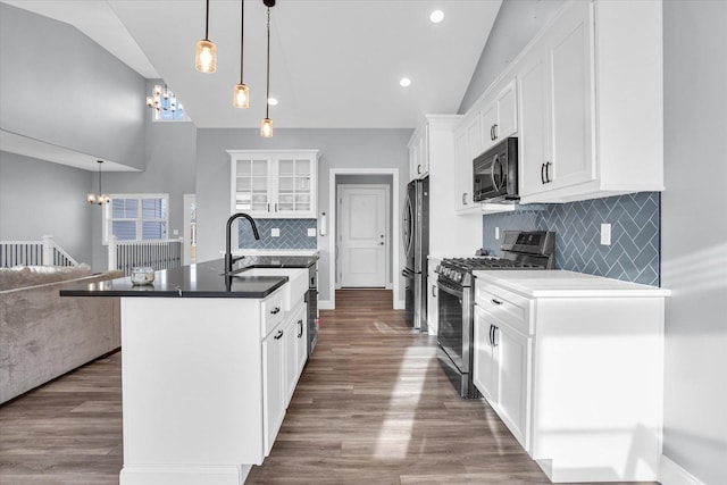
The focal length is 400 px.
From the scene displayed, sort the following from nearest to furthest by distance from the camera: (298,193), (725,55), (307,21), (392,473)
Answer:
(725,55)
(392,473)
(307,21)
(298,193)

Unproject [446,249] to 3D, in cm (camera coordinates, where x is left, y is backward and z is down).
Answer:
(-95, -455, 8)

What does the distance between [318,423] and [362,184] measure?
20.4ft

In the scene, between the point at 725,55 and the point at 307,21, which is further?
the point at 307,21

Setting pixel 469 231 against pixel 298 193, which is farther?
pixel 298 193

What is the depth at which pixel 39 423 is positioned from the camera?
245cm

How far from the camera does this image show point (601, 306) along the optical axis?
187 cm

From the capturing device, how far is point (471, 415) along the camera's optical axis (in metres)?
2.55

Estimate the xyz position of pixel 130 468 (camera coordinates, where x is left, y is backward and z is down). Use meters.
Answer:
(1.06, -1.83, 1.03)

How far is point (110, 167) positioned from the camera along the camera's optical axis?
8.89 meters

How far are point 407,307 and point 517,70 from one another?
10.6 feet

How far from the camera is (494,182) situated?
2936 mm

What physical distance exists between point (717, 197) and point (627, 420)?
106cm

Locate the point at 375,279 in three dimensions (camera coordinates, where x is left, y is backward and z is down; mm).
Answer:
(-248, -8336, 778)

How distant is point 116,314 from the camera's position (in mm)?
3748

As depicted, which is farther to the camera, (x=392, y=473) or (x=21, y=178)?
(x=21, y=178)

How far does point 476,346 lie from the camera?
268cm

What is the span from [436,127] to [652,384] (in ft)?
10.9

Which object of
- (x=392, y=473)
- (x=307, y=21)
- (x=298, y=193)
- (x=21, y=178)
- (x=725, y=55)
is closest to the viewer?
(x=725, y=55)

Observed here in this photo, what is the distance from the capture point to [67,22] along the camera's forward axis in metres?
6.91

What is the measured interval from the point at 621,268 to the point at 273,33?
4031mm

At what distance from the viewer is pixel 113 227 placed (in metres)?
9.51

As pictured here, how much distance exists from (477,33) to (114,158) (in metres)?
7.50
